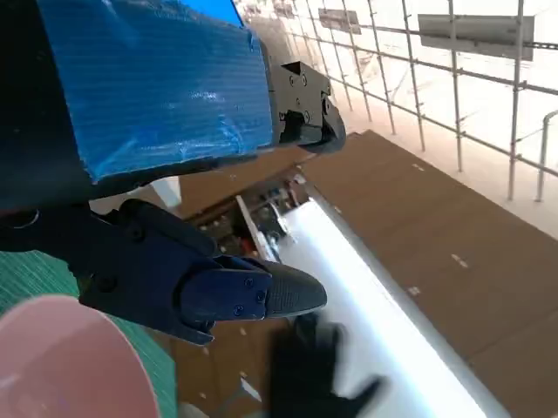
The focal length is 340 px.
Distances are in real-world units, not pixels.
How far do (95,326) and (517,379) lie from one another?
184.3 centimetres

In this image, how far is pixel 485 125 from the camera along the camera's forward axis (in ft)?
9.607

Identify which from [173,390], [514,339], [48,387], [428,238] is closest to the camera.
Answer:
[48,387]

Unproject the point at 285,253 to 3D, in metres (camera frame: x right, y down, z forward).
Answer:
(0.069, 0.385, 3.087)

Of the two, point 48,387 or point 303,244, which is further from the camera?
point 303,244

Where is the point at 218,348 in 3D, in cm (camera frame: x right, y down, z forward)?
(-35.3, 81.7, 202.1)

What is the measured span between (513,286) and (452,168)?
168.6 centimetres

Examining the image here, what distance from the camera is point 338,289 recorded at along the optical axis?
2544 mm

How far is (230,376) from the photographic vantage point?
1851 millimetres

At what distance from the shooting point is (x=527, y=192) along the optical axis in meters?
2.655

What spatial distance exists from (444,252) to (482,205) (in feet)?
1.637

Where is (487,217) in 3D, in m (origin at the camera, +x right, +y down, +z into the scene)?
(1.403, 0.041, 2.268)

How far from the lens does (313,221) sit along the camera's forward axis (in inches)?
130.09

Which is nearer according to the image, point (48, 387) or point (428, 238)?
point (48, 387)

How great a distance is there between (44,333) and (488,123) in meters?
3.392

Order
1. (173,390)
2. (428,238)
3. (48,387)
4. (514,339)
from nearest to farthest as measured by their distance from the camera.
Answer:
(48,387) → (173,390) → (514,339) → (428,238)

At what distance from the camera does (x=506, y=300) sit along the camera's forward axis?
1799mm

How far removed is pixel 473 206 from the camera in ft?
7.848

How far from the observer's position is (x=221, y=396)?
1.780m

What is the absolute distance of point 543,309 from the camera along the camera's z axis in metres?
1.690

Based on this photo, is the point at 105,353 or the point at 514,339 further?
the point at 514,339

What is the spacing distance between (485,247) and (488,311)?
18.19 inches

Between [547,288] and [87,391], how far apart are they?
2.143m
